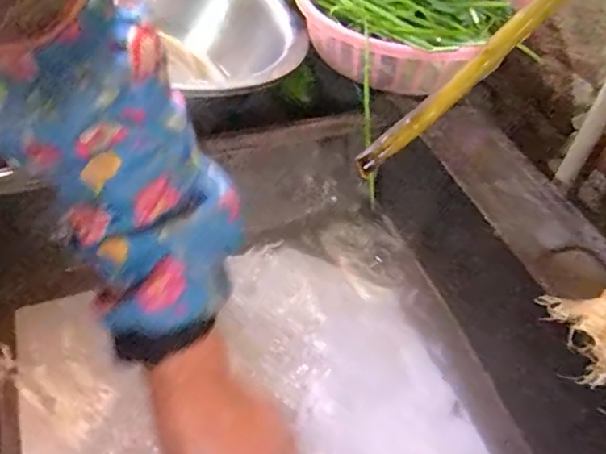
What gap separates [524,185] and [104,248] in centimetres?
39.7

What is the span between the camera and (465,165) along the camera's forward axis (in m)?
0.556

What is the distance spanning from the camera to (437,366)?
56.7 centimetres

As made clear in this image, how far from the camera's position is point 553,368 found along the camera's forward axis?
517 mm

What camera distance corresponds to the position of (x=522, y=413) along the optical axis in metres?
0.524

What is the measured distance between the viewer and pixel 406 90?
23.78 inches

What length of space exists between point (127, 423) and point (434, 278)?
33.3 cm

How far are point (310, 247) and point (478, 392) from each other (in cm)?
22.8

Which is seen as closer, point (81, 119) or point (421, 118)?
point (81, 119)

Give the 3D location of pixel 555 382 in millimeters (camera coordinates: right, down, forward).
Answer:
(219, 134, 515)

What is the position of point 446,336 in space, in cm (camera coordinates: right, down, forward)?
(14.2, 10.8, 57.8)

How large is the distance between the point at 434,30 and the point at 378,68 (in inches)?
2.74

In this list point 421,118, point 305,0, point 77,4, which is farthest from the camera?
point 305,0

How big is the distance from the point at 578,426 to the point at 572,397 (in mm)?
23

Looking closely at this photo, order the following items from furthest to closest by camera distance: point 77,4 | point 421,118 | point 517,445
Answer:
point 517,445
point 421,118
point 77,4

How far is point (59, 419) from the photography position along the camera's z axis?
49.8 centimetres

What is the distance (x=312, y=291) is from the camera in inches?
24.20

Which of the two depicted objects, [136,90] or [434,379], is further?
[434,379]

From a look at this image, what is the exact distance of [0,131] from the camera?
29.1 cm

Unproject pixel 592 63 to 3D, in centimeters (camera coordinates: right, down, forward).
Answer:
(31.3, -18.0, 62.0)

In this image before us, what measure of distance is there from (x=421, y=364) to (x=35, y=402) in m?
0.366

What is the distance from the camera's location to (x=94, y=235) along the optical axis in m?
0.314

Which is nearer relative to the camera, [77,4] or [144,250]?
[77,4]
